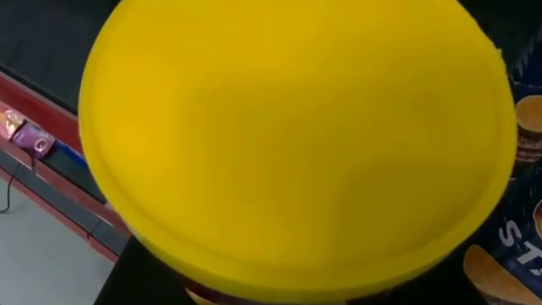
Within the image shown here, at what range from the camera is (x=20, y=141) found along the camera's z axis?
88.2 centimetres

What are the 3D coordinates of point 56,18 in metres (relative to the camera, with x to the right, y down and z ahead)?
(-0.288, -0.181, 0.502)

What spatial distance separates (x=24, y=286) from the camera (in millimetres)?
1207

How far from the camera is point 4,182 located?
138.2 centimetres

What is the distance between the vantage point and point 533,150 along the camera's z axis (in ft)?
1.07

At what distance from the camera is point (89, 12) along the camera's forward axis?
1.664ft

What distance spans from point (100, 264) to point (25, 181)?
0.41 m

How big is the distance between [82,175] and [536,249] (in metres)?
0.84

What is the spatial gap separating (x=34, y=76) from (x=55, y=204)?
0.95m

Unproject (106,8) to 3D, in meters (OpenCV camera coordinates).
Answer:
(-0.224, -0.195, 0.511)

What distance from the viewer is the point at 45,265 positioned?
1.23m

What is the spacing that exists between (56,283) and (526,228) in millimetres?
1354

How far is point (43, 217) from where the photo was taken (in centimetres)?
130.9

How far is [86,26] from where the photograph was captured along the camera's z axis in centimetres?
49.2

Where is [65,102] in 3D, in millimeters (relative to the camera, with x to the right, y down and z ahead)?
(-231, -56, 419)

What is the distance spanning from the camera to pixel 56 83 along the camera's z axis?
0.43 m
